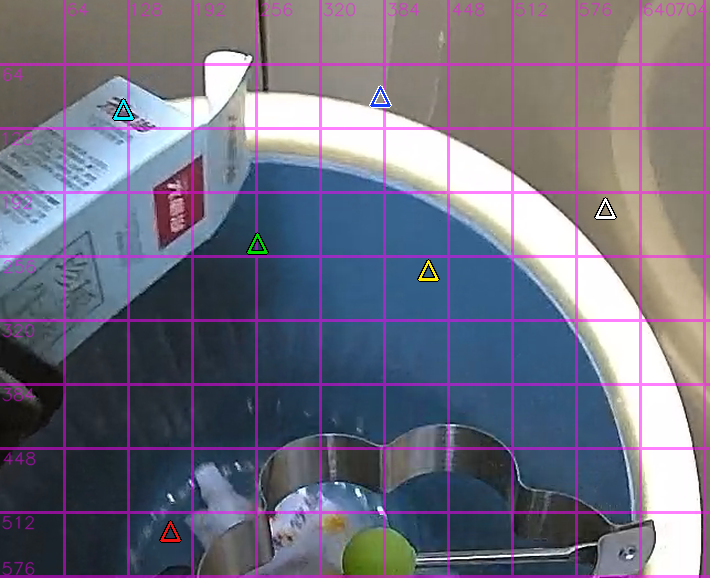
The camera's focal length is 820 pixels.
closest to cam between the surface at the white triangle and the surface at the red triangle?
The surface at the white triangle.

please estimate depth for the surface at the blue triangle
45.6 centimetres.

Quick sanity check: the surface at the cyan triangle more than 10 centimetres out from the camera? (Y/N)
Y.

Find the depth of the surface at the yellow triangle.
31.3 centimetres.

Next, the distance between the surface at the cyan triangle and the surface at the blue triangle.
29.4 centimetres.

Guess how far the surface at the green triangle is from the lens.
33.0 centimetres.

